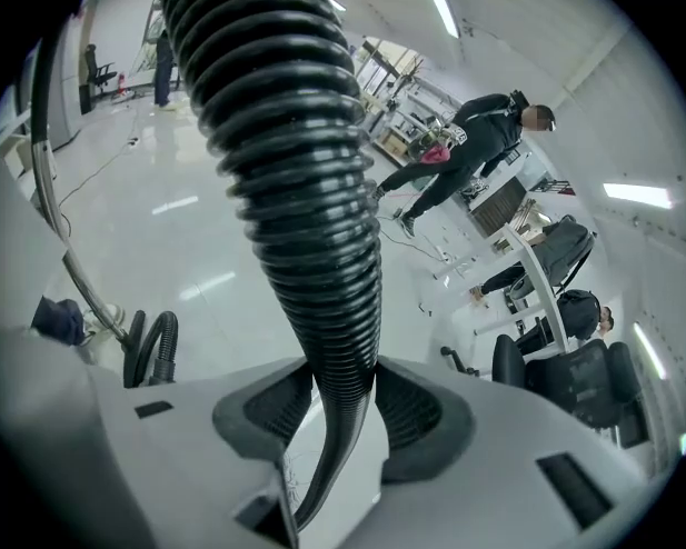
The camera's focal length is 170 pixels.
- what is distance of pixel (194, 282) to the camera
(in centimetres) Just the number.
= 53.3
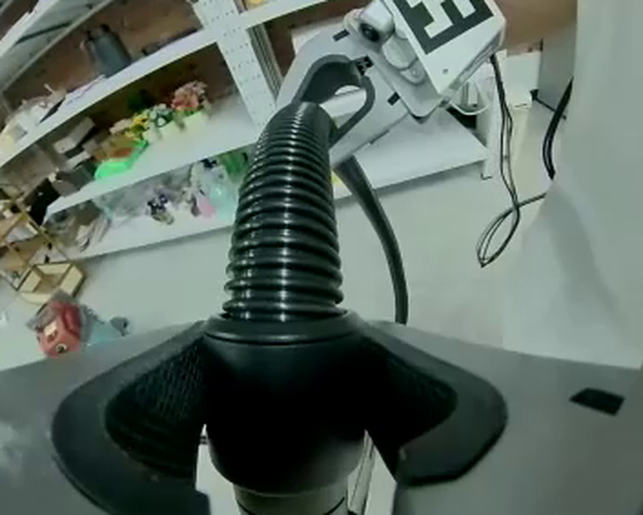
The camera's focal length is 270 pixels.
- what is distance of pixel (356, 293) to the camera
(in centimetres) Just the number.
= 120.4
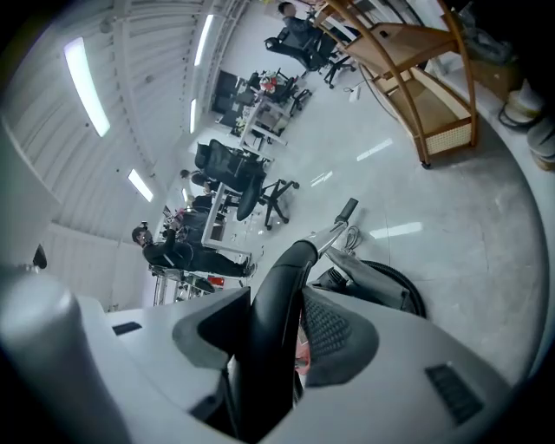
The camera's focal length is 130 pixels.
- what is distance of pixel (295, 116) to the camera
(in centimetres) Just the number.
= 217.0
